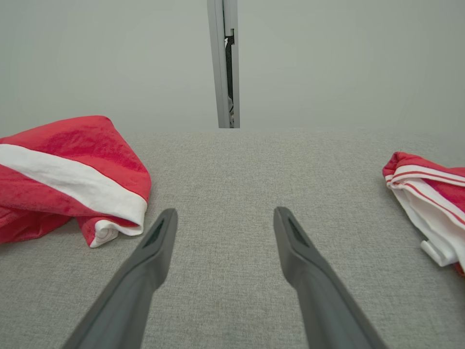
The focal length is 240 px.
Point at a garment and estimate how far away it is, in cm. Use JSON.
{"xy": [3, 192], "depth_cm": 19.3}
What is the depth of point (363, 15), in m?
0.537
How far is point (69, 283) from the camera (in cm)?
18.8
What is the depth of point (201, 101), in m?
0.698
